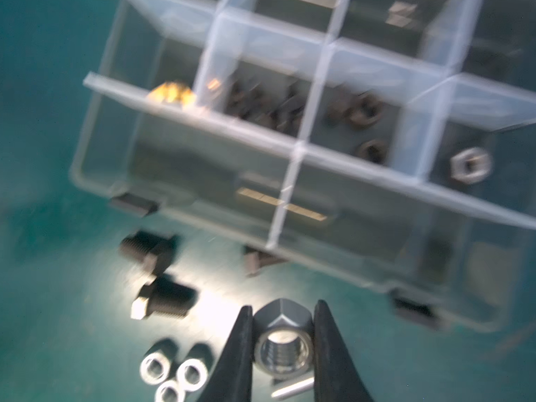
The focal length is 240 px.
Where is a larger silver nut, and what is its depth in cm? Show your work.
Location: (282, 323)
Edges: (283, 298), (283, 379)
Apparent size = 379 − 298 = 81 px
True size ≈ 2.9 cm
Distance = focal length × true size ÷ apparent size = 240 × 2.9 ÷ 81 = 8.6 cm
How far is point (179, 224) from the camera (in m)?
0.207
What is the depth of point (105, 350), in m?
0.209
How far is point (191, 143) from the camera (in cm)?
20.6
